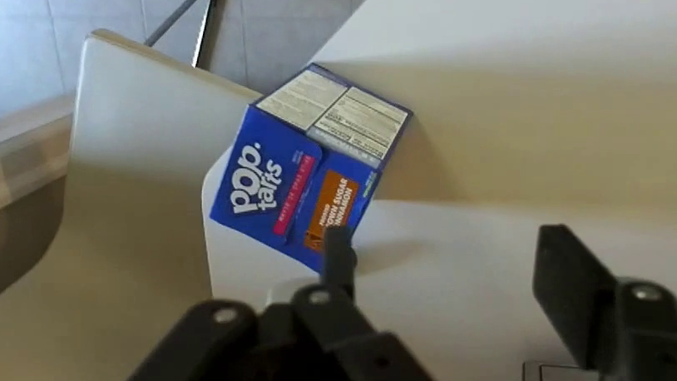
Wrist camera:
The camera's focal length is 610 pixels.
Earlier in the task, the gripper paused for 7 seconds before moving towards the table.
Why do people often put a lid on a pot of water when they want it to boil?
The lid traps heat and steam, so the water boils sooner.
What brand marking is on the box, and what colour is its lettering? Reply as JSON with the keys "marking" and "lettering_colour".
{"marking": "Pop-Tarts", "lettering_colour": "white"}
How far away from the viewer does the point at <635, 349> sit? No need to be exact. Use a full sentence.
Seen from the camera, the point at <635, 349> lies at a depth of 10 cm.
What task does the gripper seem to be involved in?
Handling a box on a table
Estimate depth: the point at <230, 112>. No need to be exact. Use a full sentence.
In camera coordinates, the point at <230, 112> has a depth of 82 cm.
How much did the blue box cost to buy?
I can't tell what it cost, because no price can be seen in the photo.
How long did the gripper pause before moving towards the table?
7 seconds
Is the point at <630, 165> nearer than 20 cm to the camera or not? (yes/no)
no
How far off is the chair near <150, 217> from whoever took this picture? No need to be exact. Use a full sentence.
In this image, the depth of the chair near <150, 217> is roughly 93 cm.
